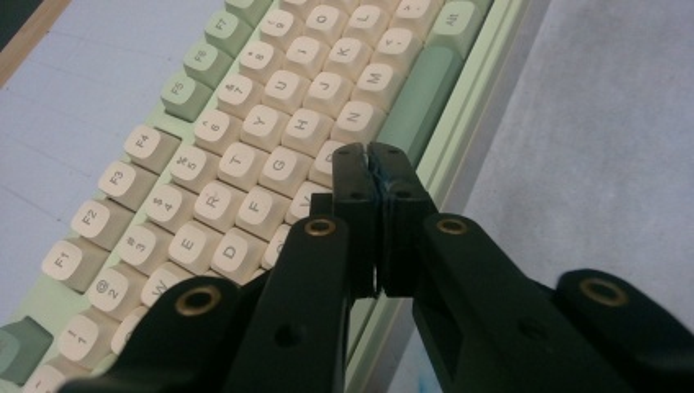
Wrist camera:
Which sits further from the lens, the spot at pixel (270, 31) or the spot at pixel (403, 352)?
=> That would be the spot at pixel (270, 31).
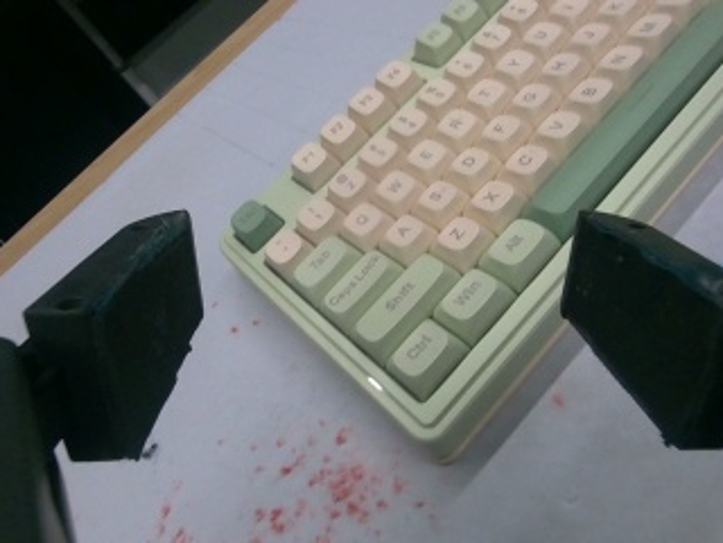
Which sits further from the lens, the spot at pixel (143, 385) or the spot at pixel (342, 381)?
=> That would be the spot at pixel (342, 381).
